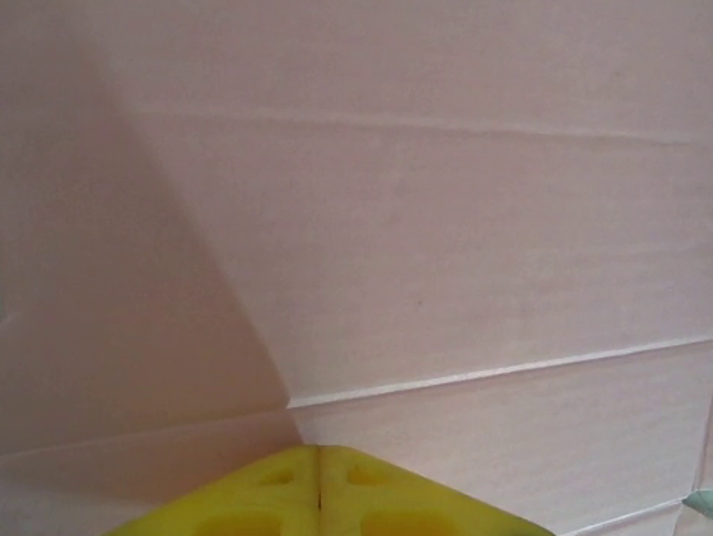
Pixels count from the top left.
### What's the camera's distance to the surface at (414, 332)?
roughly 9.9 cm

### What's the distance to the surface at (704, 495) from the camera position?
roughly 15.5 cm

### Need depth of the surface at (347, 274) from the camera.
roughly 9.0 cm

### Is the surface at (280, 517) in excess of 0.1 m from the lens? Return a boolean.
false

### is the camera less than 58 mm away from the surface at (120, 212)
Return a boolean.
false

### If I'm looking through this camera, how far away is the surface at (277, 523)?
roughly 6.9 cm

